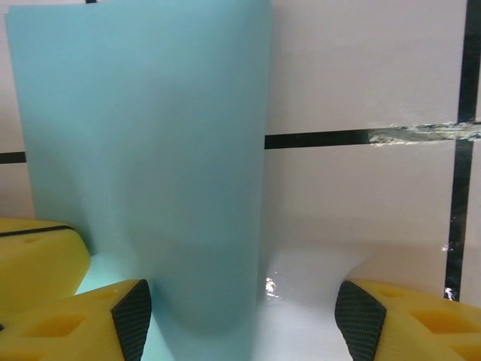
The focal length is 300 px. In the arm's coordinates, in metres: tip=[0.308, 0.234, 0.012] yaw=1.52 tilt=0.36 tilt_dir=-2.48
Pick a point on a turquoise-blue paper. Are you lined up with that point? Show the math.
Turquoise-blue paper: pixel (143, 94)
Spot straight below the gripper: (249, 287)
Offset right in the image ≈ -0.031 m
Offset up in the image ≈ 0.061 m
Image right, in the arm's axes = (cos(yaw), sin(yaw)) = (cos(1.52), sin(1.52)) = (0.051, 0.999)
Image up, in the arm's axes = (-sin(yaw), cos(yaw)) = (-0.999, 0.051)
Move = offset right · image right + offset up · image up = -0.031 · (0.051, 0.999) + 0.061 · (-0.999, 0.051) = (-0.063, -0.028) m
Target = tip + move = (0.308, 0.234) + (-0.063, -0.028) = (0.245, 0.206) m
Length of the move = √((-0.063)² + (-0.028)²) = 0.069 m
Lined up (within 0.02 m)? 0.069 ≥ 0.02, so no
